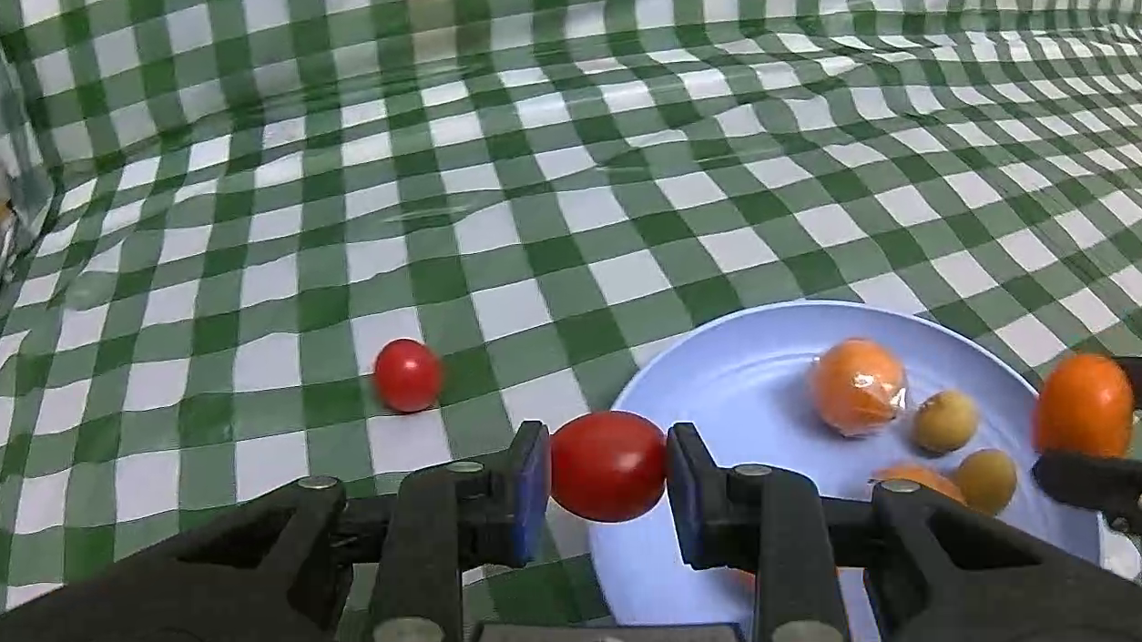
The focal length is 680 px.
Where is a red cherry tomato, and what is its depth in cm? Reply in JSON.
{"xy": [607, 457], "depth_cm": 14.5}
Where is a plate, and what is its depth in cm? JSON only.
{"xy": [733, 380], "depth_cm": 28.2}
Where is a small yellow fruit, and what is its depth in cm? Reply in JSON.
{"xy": [946, 421], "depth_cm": 24.7}
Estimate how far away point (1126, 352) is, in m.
0.298
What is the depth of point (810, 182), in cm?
40.4
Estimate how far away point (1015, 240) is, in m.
0.374
